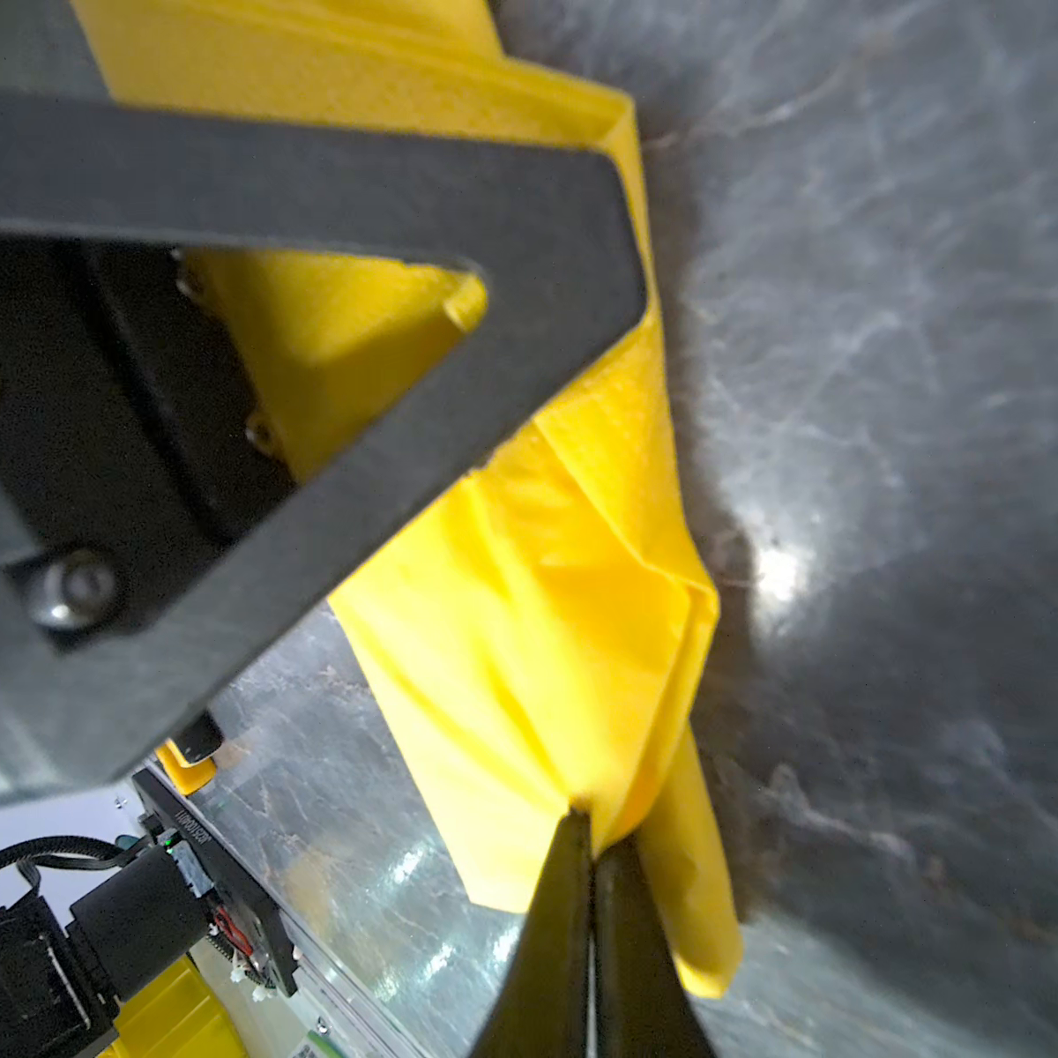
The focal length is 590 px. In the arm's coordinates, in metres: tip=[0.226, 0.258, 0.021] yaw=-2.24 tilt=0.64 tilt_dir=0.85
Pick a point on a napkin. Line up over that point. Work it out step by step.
Napkin: pixel (560, 596)
Where the gripper would land: (622, 797)
Offset right in the image ≈ -0.005 m
Offset up in the image ≈ 0.042 m
Image right, in the arm's axes = (cos(yaw), sin(yaw)) = (cos(-2.24), sin(-2.24)) = (-0.620, -0.784)
Image up, in the arm's axes = (-sin(yaw), cos(yaw)) = (0.784, -0.620)
Move = offset right × image right + offset up × image up = -0.005 × (-0.620, -0.784) + 0.042 × (0.784, -0.620) = (0.036, -0.022) m
New position = tip + move = (0.226, 0.258) + (0.036, -0.022) = (0.262, 0.236) m
Distance to move = √(0.036² + (-0.022)²) = 0.042 m
Lined up to begin with (within 0.02 m)? 0.042 ≥ 0.02, so no
